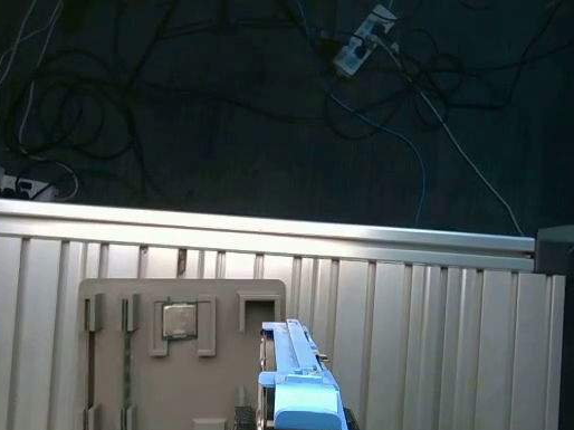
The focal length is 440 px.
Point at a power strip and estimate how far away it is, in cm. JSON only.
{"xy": [380, 20], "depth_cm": 132.9}
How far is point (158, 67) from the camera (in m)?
1.290
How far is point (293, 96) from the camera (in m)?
1.315
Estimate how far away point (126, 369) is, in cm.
43.7
